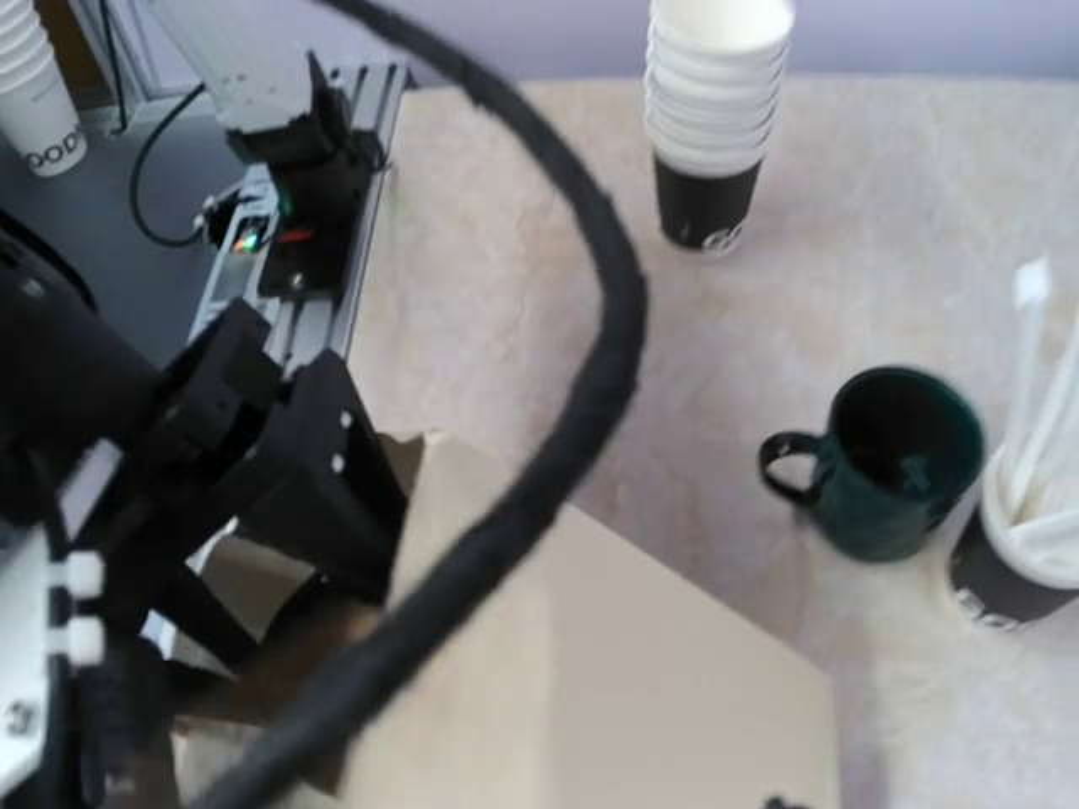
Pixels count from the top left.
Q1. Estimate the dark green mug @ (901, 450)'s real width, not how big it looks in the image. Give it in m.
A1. About 0.110 m, judging by the image.

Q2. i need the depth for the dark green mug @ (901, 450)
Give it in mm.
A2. 504 mm or so.

